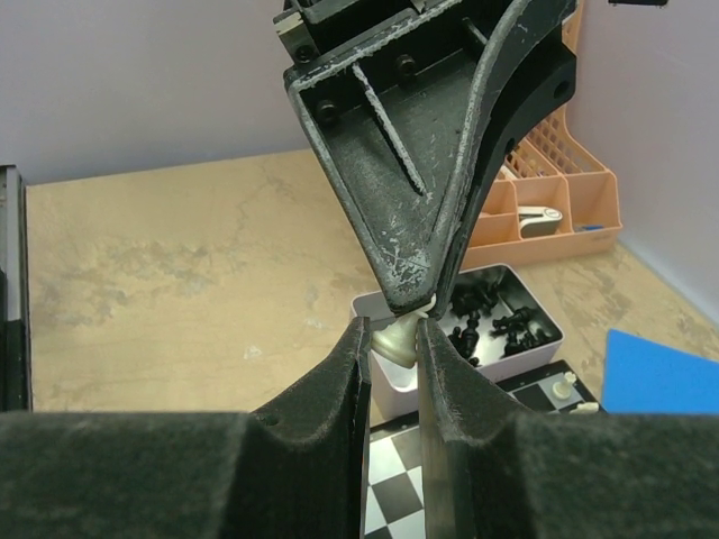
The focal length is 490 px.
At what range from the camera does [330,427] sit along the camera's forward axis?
2.68 inches

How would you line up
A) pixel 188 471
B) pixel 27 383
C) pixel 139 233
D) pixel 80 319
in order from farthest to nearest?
pixel 139 233, pixel 80 319, pixel 27 383, pixel 188 471

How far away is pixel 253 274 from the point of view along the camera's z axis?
554 mm

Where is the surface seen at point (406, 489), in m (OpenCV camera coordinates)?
(0.037, 0.172, 0.377)

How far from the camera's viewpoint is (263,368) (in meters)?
0.47

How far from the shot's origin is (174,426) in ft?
0.11

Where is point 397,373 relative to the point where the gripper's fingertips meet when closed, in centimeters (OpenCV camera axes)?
(2.6, 8.3, 32.1)

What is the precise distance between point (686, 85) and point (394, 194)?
0.59 metres

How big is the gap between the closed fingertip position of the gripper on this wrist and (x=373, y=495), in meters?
0.27

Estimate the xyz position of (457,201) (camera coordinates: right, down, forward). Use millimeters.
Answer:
(29, -20, 143)

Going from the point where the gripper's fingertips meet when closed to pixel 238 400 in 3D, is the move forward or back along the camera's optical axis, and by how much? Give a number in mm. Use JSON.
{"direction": "forward", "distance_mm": 292}

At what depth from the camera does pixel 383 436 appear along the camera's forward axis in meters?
0.41

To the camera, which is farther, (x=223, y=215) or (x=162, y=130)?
(x=162, y=130)

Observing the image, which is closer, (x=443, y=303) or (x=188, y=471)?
(x=188, y=471)

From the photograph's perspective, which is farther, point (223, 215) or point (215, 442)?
point (223, 215)

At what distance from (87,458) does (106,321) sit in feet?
1.68

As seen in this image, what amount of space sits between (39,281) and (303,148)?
404 mm

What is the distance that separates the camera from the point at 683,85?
558mm

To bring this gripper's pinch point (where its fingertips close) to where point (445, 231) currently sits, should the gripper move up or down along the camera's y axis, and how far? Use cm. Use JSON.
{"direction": "up", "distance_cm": 2.8}

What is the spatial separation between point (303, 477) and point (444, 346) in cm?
7.0

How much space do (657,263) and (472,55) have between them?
24.26 inches

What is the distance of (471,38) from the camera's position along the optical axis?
0.515ft

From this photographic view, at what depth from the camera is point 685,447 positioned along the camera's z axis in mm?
31

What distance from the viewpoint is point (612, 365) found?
1.640 ft

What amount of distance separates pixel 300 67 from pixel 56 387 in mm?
401

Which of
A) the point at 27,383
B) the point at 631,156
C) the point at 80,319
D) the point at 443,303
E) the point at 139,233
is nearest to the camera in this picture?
the point at 443,303

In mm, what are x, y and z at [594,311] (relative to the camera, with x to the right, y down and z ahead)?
(282, 51, 561)
